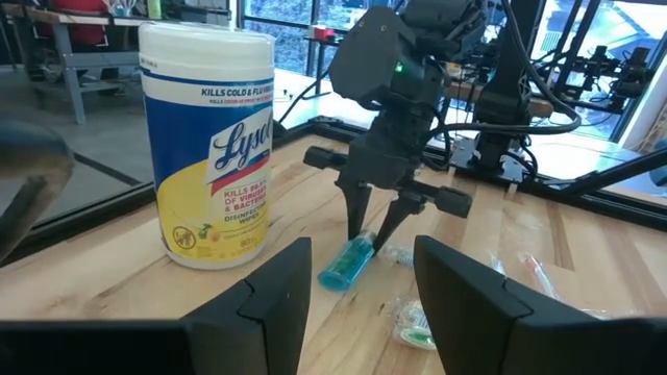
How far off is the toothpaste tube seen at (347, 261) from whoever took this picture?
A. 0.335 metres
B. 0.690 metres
A. 0.335 metres
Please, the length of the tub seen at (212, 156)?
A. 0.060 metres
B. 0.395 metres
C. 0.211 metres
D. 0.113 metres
C. 0.211 metres
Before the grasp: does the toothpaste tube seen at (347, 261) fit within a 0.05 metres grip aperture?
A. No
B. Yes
B. Yes
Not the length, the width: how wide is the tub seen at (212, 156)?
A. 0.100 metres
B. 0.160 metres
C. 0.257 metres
A. 0.100 metres
